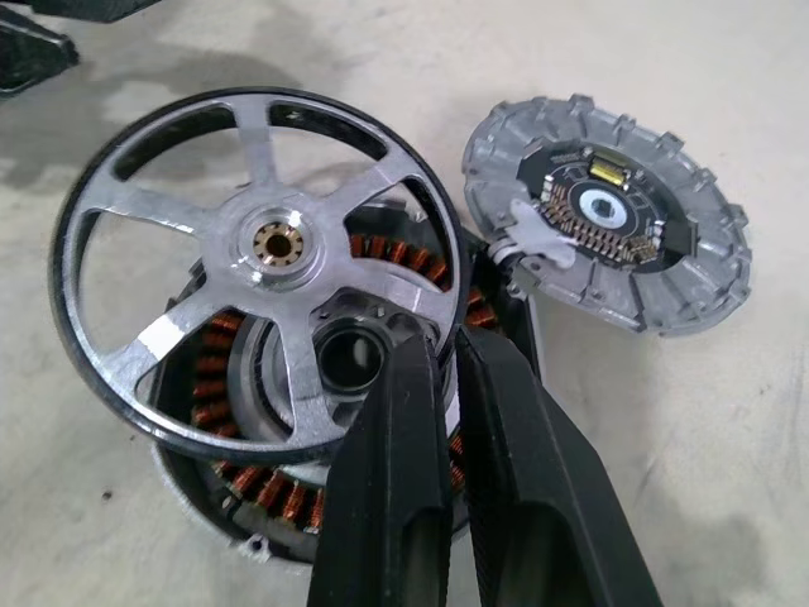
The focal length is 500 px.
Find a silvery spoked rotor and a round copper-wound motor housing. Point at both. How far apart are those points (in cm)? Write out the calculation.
Silvery spoked rotor: at (254, 242), depth: about 9.7 cm
Round copper-wound motor housing: at (254, 507), depth: about 11.2 cm
Offset in the image plane: about 5.8 cm
Depth offset = 11.2 - 9.7 = 1.5 cm
Distance = sqrt(offset in the image plane^2 + depth offset^2) = sqrt(5.8^2 + 1.5^2) = 6.0 cm
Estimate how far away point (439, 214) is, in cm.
11.9
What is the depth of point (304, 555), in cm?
10.9
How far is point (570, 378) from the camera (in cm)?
14.2
